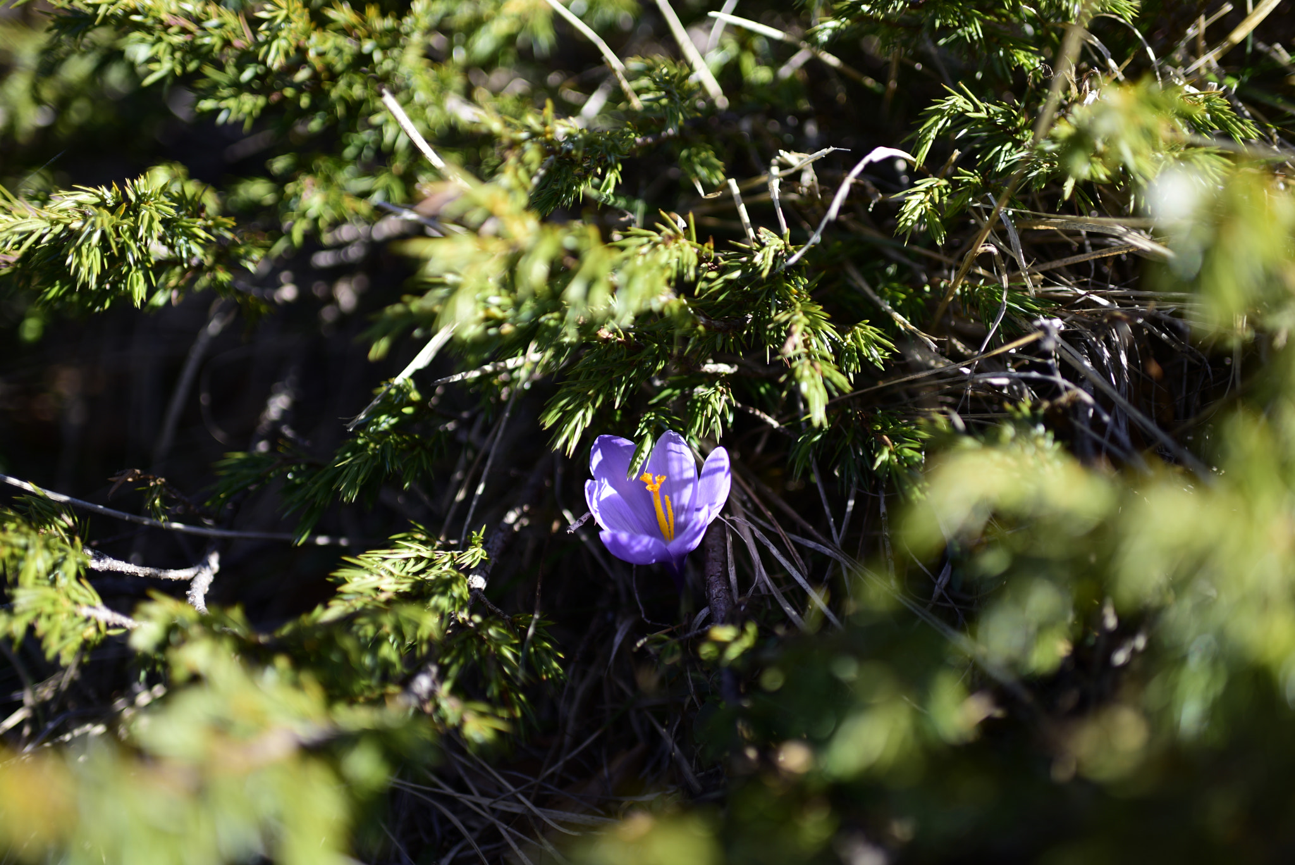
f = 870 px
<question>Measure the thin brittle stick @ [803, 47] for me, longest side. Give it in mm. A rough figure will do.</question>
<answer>67 millimeters</answer>
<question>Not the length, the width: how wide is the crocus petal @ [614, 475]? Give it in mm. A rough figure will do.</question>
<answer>15 millimeters</answer>
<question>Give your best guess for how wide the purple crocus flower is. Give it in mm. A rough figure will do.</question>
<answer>41 millimeters</answer>
